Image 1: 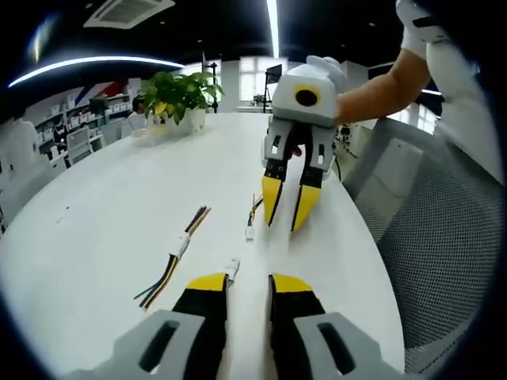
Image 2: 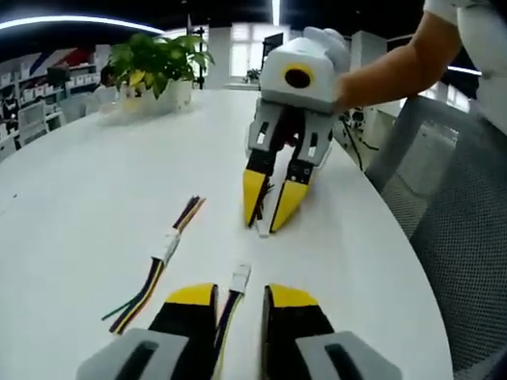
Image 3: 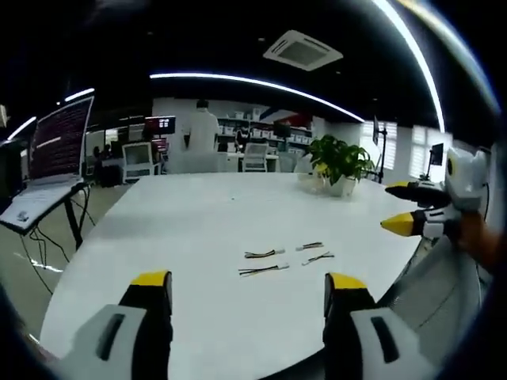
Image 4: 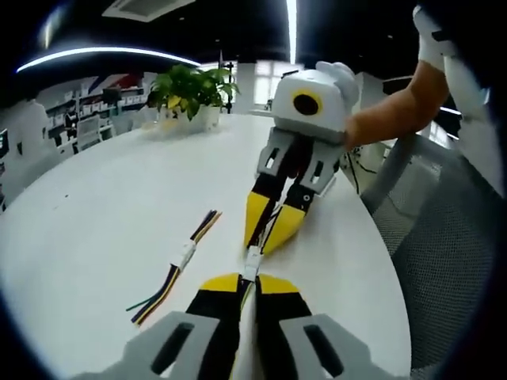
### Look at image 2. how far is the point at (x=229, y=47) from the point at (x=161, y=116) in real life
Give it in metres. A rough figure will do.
5.21 metres.

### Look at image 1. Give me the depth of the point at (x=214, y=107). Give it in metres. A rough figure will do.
1.97 metres.

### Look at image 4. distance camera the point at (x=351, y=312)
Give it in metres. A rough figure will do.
0.10 metres.

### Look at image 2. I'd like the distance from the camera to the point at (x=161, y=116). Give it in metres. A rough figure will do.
0.61 metres.

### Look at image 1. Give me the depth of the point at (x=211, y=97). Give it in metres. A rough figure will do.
0.65 metres.

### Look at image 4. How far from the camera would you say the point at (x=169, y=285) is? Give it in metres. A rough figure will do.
0.12 metres.

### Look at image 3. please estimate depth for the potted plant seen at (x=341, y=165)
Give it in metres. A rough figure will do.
0.75 metres.

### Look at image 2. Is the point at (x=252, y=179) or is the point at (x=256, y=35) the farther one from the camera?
The point at (x=256, y=35).

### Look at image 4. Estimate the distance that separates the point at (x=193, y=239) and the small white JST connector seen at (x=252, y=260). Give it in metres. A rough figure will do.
0.07 metres.

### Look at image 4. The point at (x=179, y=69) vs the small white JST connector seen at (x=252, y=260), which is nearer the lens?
The small white JST connector seen at (x=252, y=260).

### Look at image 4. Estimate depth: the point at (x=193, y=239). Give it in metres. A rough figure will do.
0.16 metres.

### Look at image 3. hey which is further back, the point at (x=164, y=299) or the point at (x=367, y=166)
The point at (x=367, y=166).

